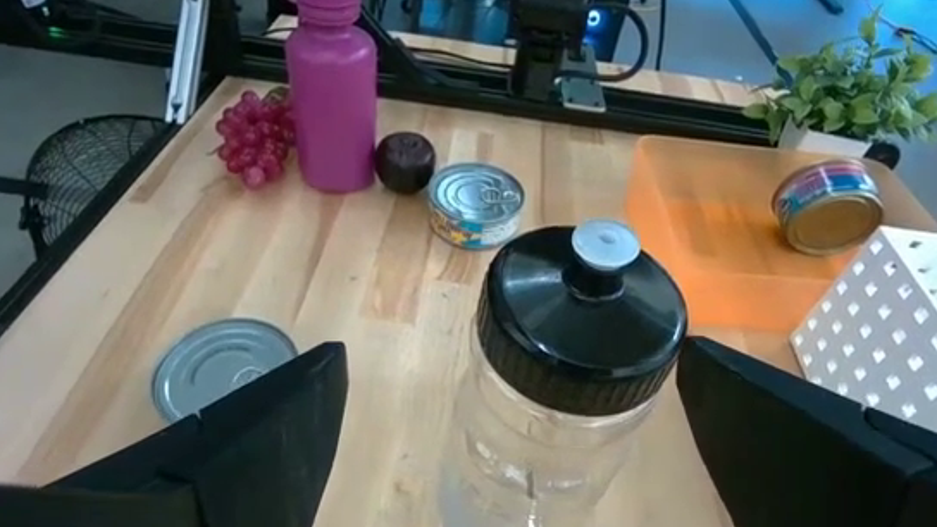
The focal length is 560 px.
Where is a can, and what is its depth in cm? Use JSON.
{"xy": [829, 207], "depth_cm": 49.3}
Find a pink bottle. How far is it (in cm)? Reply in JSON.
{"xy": [329, 90], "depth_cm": 45.0}
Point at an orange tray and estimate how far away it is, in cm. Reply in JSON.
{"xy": [717, 247], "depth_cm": 53.0}
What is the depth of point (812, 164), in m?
0.507
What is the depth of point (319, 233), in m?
0.481
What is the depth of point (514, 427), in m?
0.186
